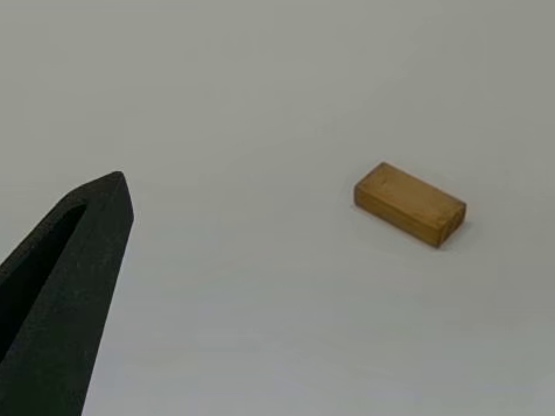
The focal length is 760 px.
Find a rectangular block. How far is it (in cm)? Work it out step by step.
Position in the image: (409, 204)
Edge pixels: (360, 179), (457, 229)
Apparent size = √((457 − 360)² + (229 − 179)²) = 109 px
True size ≈ 6.3 cm
Depth = focal length × true size / apparent size = 760 × 6.3 / 109 = 43.9 cm
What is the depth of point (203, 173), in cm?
47.3
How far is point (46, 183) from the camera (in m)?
0.47
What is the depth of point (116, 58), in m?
0.57
